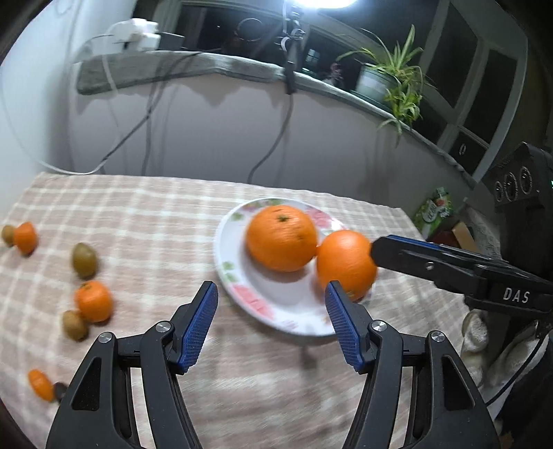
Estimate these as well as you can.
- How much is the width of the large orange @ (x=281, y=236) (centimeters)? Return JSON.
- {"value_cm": 6.8}
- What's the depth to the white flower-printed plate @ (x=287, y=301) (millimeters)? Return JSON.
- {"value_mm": 199}
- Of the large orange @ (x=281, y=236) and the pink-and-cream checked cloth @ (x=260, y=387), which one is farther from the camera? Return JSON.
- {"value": "large orange"}
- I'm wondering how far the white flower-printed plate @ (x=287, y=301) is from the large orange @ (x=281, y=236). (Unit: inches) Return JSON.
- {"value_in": 2.6}
